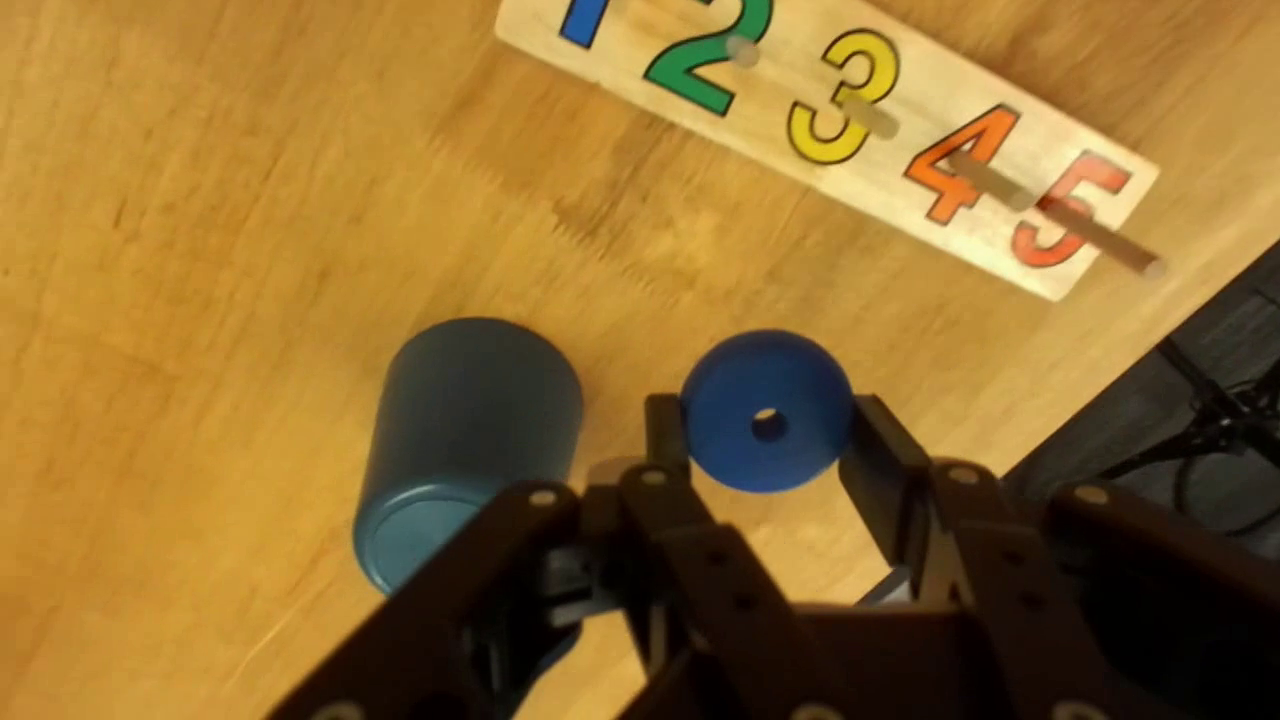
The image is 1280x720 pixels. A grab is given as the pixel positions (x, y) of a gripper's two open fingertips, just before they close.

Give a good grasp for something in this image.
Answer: [[1078, 277], [1140, 204]]

